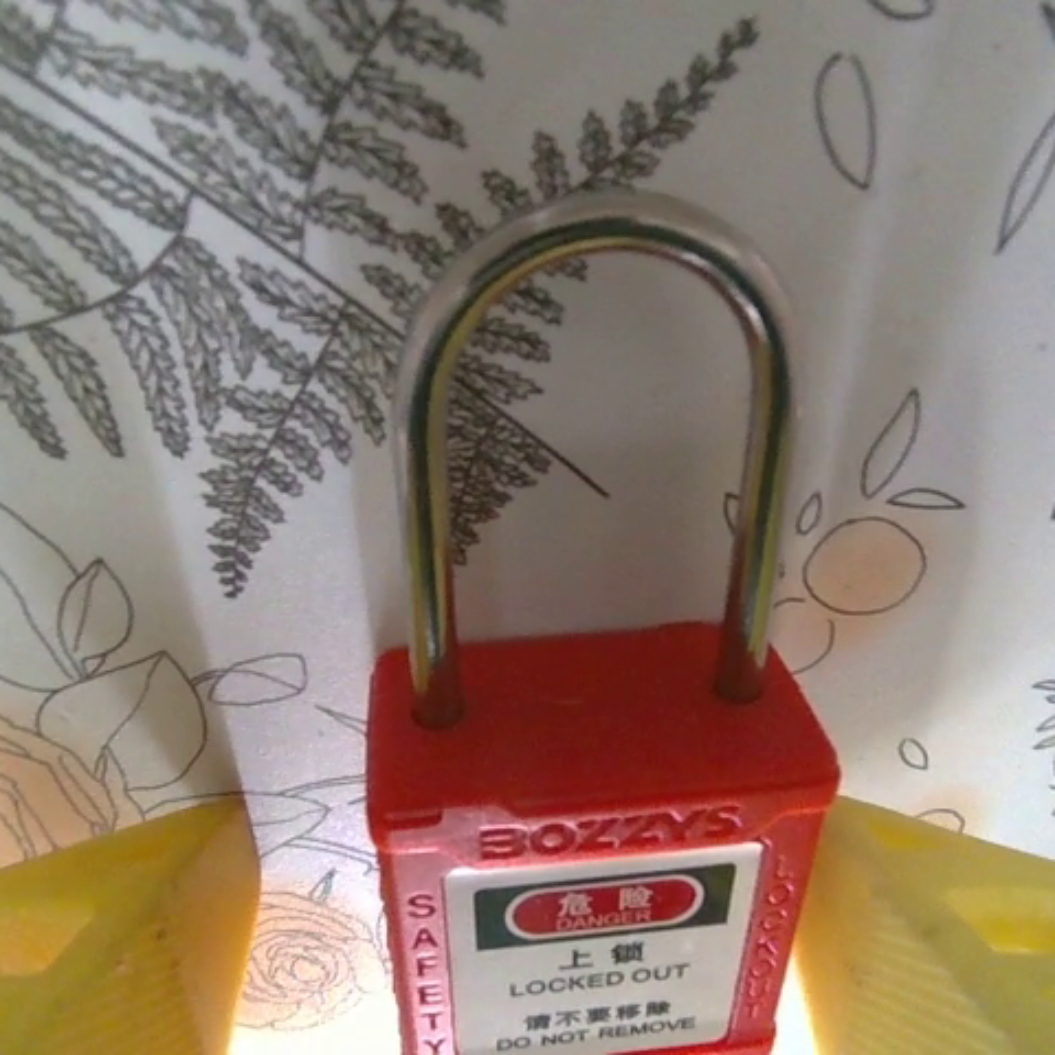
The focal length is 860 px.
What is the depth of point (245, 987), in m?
0.106
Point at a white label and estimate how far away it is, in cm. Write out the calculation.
Location: (596, 957)
Edge pixels: (452, 968), (743, 943)
Size in pixels = √((743 − 452)² + (968 − 943)²) = 292 px
Real size ≈ 2.8 cm
Depth = focal length × real size / size in pixels = 860 × 2.8 / 292 = 8.2 cm
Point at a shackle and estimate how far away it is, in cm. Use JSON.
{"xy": [596, 220], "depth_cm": 6.4}
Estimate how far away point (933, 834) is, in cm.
7.9
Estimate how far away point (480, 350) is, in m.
0.069
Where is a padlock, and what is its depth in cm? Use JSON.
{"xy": [596, 803], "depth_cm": 7.0}
